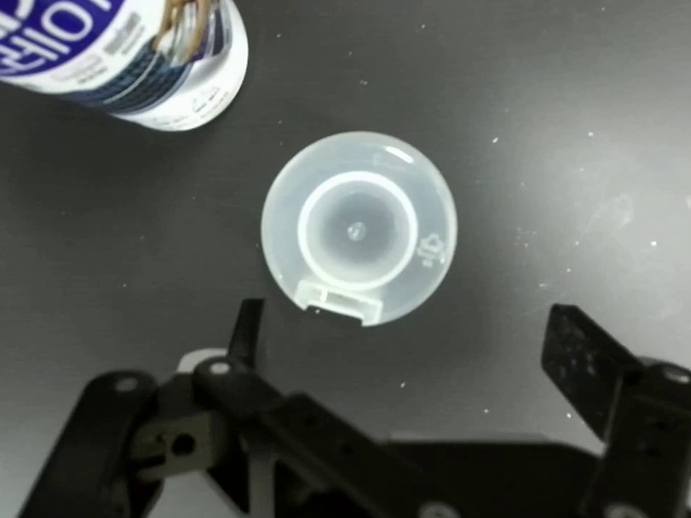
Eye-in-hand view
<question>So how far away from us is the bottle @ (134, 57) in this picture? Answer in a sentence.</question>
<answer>The distance from the camera to the bottle @ (134, 57) is 13 cm.</answer>
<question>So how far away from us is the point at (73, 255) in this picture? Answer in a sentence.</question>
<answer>The distance from the camera to the point at (73, 255) is 22 cm.</answer>
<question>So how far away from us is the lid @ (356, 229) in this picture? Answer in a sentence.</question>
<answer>The distance from the camera to the lid @ (356, 229) is 21 cm.</answer>
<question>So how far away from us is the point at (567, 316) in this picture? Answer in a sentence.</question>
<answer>The distance from the camera to the point at (567, 316) is 15 cm.</answer>
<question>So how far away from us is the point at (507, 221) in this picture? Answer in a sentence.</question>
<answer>The distance from the camera to the point at (507, 221) is 21 cm.</answer>
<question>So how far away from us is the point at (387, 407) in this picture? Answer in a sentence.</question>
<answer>The distance from the camera to the point at (387, 407) is 23 cm.</answer>
